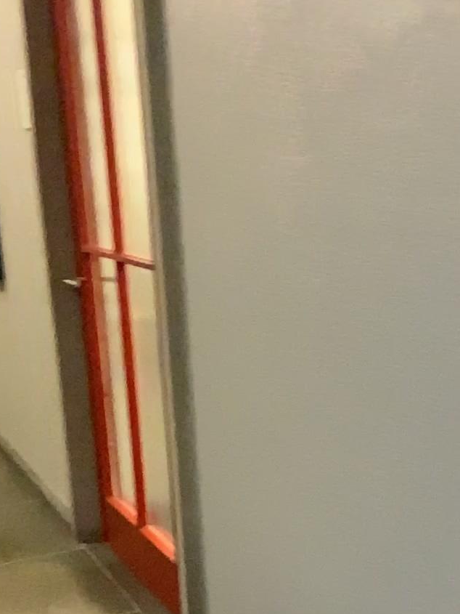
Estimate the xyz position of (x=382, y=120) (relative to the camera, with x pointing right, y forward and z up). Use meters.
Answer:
(0.25, 1.91, 0.30)

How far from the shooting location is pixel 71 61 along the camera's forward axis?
3.95 metres

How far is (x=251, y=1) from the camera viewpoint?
2378 mm

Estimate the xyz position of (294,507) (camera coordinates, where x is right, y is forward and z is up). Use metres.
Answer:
(0.14, 2.42, -0.42)

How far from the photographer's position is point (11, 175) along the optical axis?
4.81 m

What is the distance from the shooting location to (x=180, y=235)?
2.89 meters

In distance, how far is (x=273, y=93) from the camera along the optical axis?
2316 mm

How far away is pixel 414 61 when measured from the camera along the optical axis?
70.7 inches

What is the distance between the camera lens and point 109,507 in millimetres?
4026

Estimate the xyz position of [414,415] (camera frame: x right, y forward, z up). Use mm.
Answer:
(307, 1903, -179)

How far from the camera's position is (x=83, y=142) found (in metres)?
3.97

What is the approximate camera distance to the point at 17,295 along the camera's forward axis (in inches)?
193
